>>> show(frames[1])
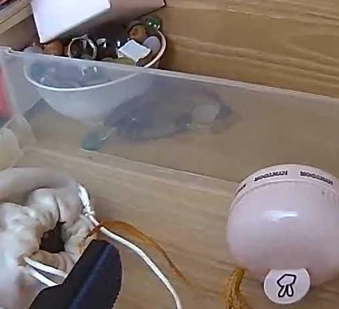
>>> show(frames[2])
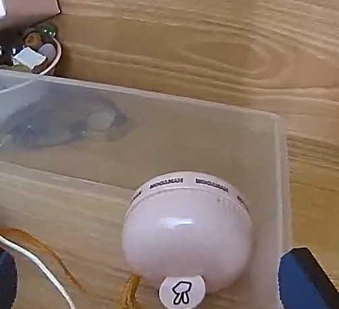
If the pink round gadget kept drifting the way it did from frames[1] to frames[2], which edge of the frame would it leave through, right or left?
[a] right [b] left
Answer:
[b]
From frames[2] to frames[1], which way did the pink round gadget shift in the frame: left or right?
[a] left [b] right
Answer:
[b]
